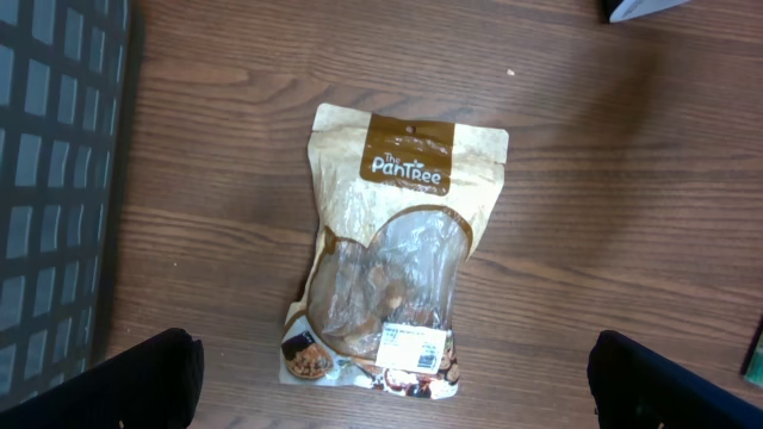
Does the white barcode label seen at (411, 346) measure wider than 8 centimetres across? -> no
